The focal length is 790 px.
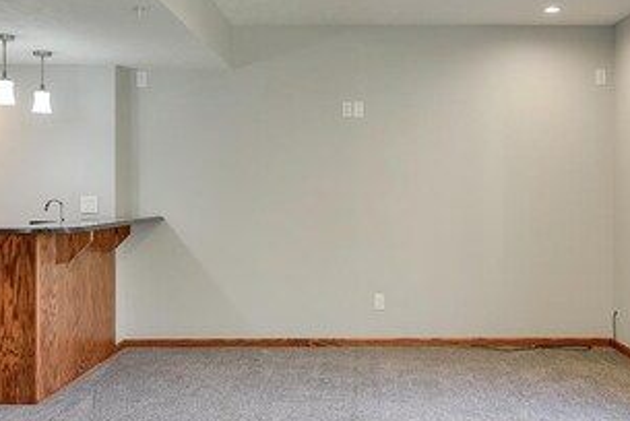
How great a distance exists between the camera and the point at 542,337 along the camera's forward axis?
618cm

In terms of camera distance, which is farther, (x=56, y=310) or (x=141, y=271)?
(x=141, y=271)

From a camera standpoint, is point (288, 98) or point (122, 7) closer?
point (122, 7)

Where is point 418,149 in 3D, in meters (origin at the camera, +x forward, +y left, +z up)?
(6.26, -0.83, 0.49)

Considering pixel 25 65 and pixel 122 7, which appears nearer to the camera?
pixel 122 7

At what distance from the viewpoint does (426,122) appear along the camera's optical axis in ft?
20.5

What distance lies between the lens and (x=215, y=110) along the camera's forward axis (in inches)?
252

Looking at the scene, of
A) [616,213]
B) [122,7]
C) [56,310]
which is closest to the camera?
[122,7]

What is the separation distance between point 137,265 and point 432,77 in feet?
9.13

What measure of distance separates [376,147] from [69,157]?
2369mm

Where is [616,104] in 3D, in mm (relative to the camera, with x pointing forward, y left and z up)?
(6032, -2374, 838)

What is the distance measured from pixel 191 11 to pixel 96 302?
2316 mm

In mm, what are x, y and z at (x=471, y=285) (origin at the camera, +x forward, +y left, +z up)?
(6224, -1256, -601)

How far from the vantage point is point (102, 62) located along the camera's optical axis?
20.1 ft

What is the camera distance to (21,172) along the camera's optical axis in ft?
20.6

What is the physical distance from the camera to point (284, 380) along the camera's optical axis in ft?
17.2

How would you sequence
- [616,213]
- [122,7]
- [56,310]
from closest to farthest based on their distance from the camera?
[122,7]
[56,310]
[616,213]

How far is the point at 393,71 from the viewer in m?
6.26

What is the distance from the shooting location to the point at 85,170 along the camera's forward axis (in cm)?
621

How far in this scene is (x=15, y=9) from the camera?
443 centimetres

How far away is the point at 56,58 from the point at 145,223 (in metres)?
1.39

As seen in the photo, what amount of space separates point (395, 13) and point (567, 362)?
2.84 m

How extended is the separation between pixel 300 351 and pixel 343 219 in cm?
109
